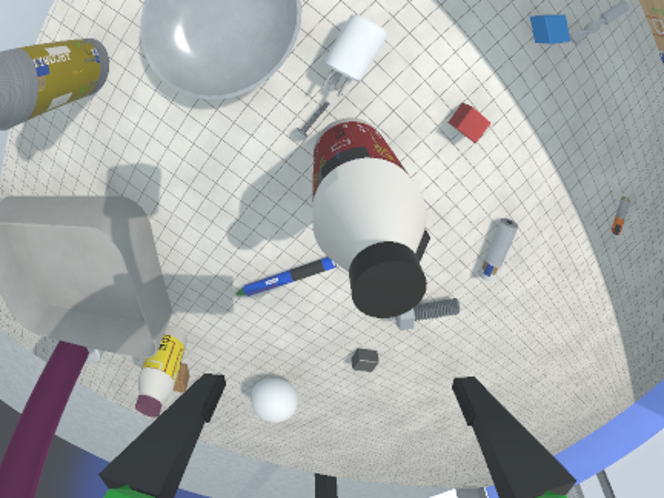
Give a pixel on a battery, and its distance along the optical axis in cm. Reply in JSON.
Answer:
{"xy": [498, 249], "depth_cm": 30.8}

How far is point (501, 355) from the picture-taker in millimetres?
455

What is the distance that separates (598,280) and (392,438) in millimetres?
503

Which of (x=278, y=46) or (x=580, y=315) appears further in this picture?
(x=580, y=315)

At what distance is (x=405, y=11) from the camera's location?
199 mm

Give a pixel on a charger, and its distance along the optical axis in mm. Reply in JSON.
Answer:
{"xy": [354, 49], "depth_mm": 190}

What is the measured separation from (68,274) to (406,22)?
1.503 ft

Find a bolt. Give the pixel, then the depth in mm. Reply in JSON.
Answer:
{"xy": [311, 122], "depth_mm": 242}

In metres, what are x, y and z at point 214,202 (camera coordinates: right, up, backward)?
(-0.108, 0.043, -0.285)

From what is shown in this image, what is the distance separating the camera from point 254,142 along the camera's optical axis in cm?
25.6

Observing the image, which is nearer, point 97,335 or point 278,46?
point 278,46

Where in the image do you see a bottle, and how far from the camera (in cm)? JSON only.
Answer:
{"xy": [368, 217], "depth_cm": 13.9}

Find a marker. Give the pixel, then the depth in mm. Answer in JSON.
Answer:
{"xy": [288, 277], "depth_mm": 324}

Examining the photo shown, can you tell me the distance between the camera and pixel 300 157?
266mm

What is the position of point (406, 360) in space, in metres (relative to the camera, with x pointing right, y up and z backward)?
(0.104, -0.157, -0.436)

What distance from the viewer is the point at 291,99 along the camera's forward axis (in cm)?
23.8

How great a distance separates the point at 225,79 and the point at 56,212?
0.211m

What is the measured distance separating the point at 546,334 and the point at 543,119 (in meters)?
0.353

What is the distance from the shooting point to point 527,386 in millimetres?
536

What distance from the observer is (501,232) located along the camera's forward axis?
0.984 feet

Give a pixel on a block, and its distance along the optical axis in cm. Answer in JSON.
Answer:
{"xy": [469, 122], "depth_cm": 23.0}

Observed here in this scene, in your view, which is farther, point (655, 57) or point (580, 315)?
point (580, 315)

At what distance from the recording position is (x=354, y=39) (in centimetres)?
18.6
